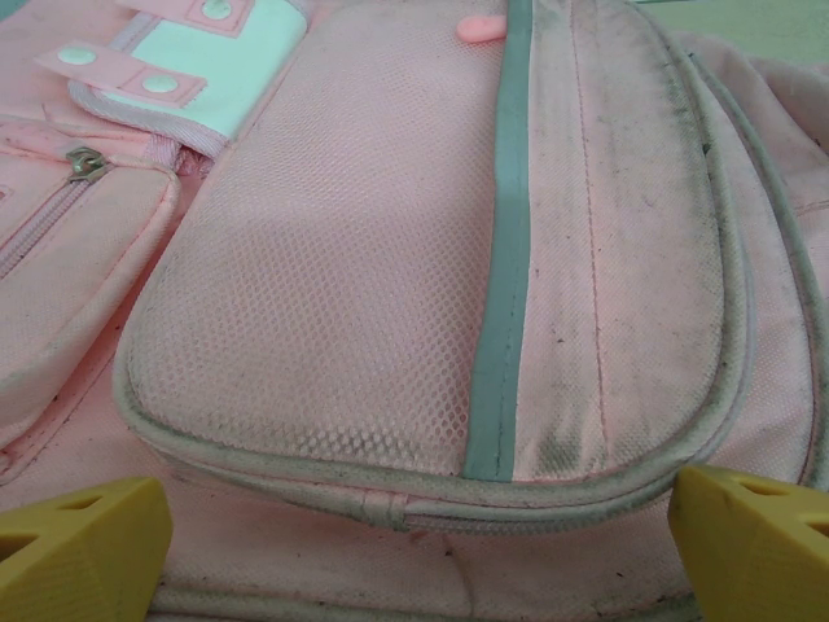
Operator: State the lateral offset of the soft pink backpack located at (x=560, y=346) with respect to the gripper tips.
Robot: About 3cm right, I think.
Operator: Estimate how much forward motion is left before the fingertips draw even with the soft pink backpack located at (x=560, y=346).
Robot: 3cm.
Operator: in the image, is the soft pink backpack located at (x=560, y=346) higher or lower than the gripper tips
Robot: The soft pink backpack located at (x=560, y=346) is higher in the image.
